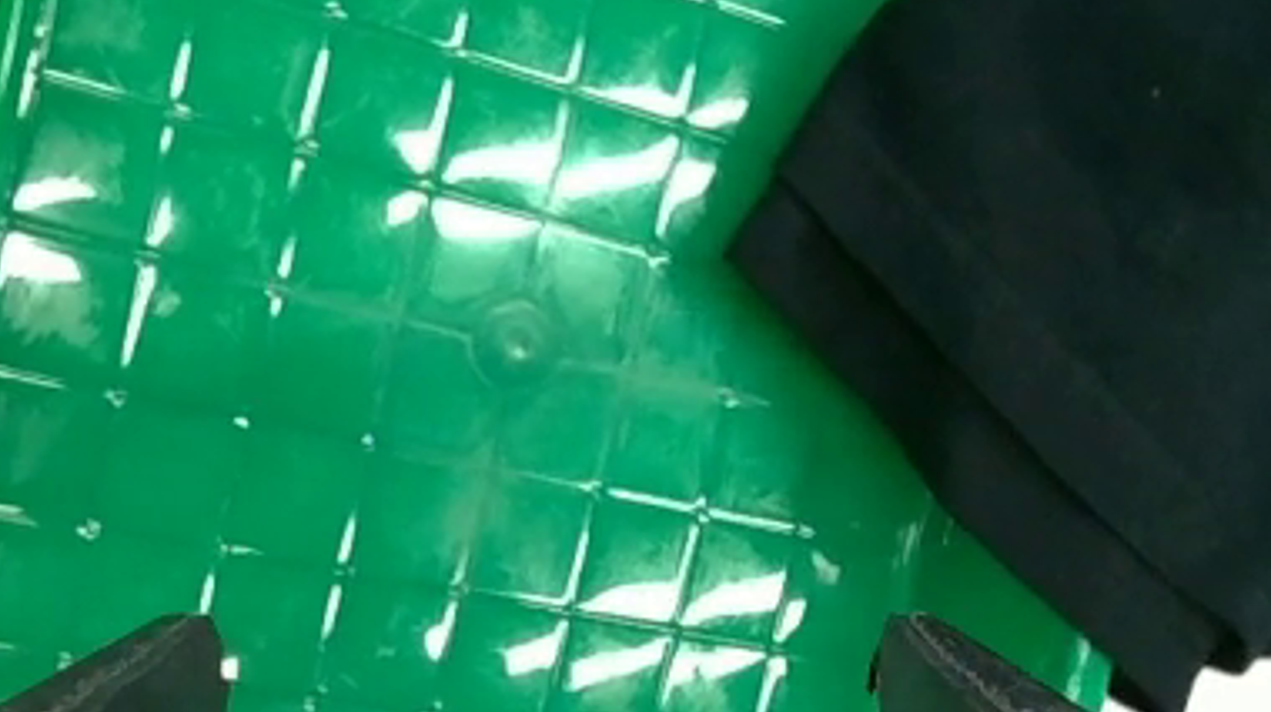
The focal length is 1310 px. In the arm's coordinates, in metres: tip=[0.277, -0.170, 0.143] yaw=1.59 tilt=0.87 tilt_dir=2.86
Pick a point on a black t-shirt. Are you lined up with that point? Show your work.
Black t-shirt: pixel (1195, 178)
Spot straight below the gripper: (363, 532)
Error right in the picture ≈ 0.152 m
Error up in the picture ≈ 0.070 m
Picture right, in the arm's axes = (cos(yaw), sin(yaw)) = (cos(1.59), sin(1.59)) = (-0.019, 1.000)
Picture up, in the arm's axes = (-sin(yaw), cos(yaw)) = (-1.000, -0.019)
Move = error right × picture right + error up × picture up = 0.152 × (-0.019, 1.000) + 0.070 × (-1.000, -0.019) = (-0.073, 0.151) m
Target = tip + move = (0.277, -0.170) + (-0.073, 0.151) = (0.204, -0.019) m
Distance to move = √((-0.073)² + 0.151²) = 0.168 m
Lined up (within 0.02 m)? 0.168 ≥ 0.02, so no
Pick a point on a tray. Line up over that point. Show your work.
Tray: pixel (356, 178)
Spot straight below the gripper: (363, 532)
Error right in the picture ≈ -0.001 m
Error up in the picture ≈ 0.073 m
Picture right, in the arm's axes = (cos(yaw), sin(yaw)) = (cos(1.59), sin(1.59)) = (-0.019, 1.000)
Picture up, in the arm's axes = (-sin(yaw), cos(yaw)) = (-1.000, -0.019)
Move = error right × picture right + error up × picture up = -0.001 × (-0.019, 1.000) + 0.073 × (-1.000, -0.019) = (-0.073, -0.002) m
Target = tip + move = (0.277, -0.170) + (-0.073, -0.002) = (0.204, -0.172) m
Distance to move = √((-0.073)² + (-0.002)²) = 0.073 m
Lined up before moving (within 0.02 m)? 0.073 ≥ 0.02, so no
